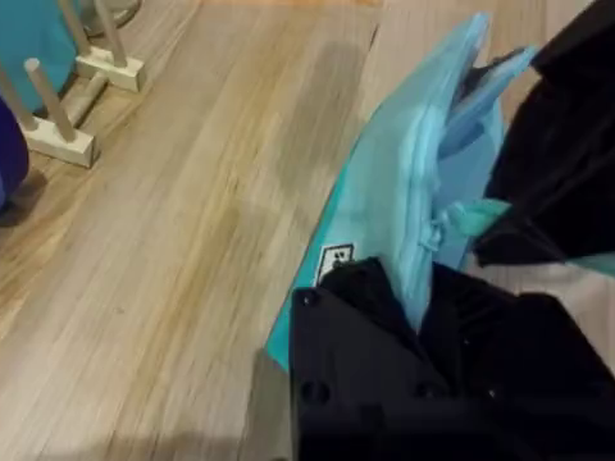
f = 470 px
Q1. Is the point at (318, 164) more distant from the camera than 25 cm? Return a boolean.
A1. True

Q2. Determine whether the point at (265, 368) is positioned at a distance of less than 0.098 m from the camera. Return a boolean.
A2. False

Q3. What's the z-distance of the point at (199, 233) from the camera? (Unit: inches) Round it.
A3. 11 in

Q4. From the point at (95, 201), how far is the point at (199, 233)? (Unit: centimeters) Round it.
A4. 7 cm

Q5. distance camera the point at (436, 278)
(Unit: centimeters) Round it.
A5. 18 cm

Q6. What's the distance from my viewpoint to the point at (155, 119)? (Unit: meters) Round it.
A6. 0.31 m

